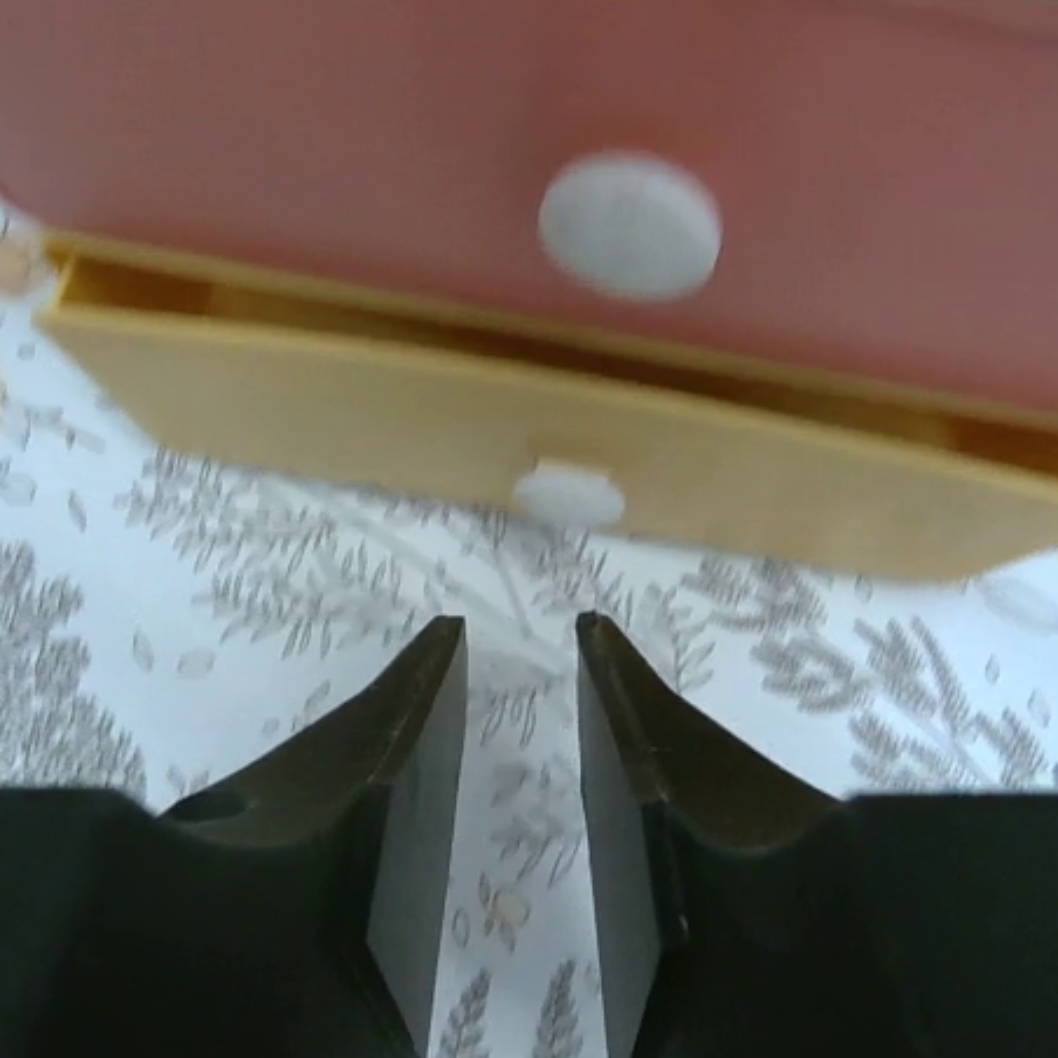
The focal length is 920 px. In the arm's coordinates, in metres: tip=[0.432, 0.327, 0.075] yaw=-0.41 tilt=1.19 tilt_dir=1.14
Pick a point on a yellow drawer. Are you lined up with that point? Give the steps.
Yellow drawer: pixel (258, 378)
Spot straight below the gripper: (508, 685)
Error right in the image ≈ -0.045 m
Error up in the image ≈ 0.043 m
Image right, in the arm's axes = (cos(yaw), sin(yaw)) = (cos(-0.41), sin(-0.41)) = (0.917, -0.399)
Image up, in the arm's axes = (-sin(yaw), cos(yaw)) = (0.399, 0.917)
Move = error right × image right + error up × image up = -0.045 × (0.917, -0.399) + 0.043 × (0.399, 0.917) = (-0.024, 0.057) m
New position = tip + move = (0.432, 0.327) + (-0.024, 0.057) = (0.408, 0.384) m
Length of the move = √((-0.024)² + 0.057²) = 0.062 m
Lined up (within 0.02 m)? 0.062 ≥ 0.02, so no
